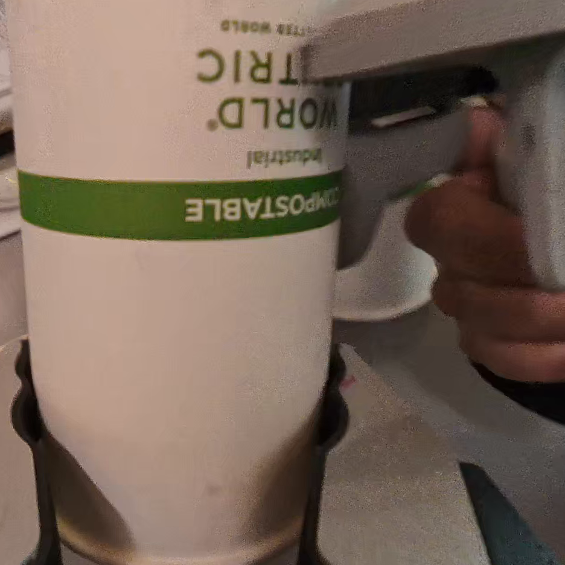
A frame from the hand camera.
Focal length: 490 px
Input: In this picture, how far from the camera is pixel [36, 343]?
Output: 0.091 m
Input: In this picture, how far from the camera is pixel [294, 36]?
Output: 0.082 m
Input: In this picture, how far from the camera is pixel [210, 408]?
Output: 0.086 m
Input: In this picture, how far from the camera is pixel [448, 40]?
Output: 0.083 m
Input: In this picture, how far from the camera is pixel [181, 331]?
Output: 0.082 m
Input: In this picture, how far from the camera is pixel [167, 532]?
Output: 0.089 m
